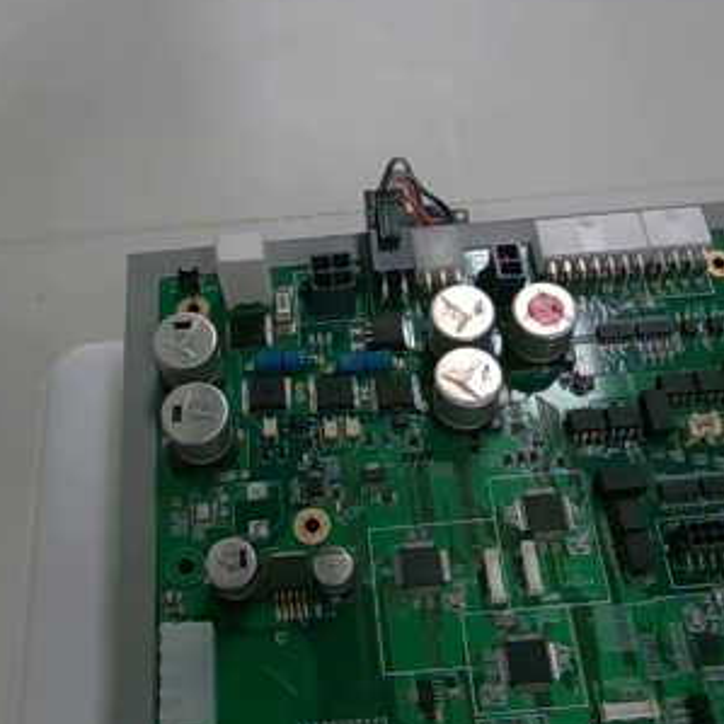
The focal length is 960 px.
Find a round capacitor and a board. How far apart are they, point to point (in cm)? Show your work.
Round capacitor: pixel (463, 391), depth ≈ 24.4 cm
Board: pixel (512, 584), depth ≈ 23.4 cm
Offset across the image ≈ 4.8 cm
Depth offset = 24.4 - 23.4 = 1.0 cm
Distance = √(offset across the image² + depth offset²) = √(4.8² + 1.0²) = 4.9 cm
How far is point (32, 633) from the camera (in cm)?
27.2
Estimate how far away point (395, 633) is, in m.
0.230
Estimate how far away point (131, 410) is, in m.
0.264
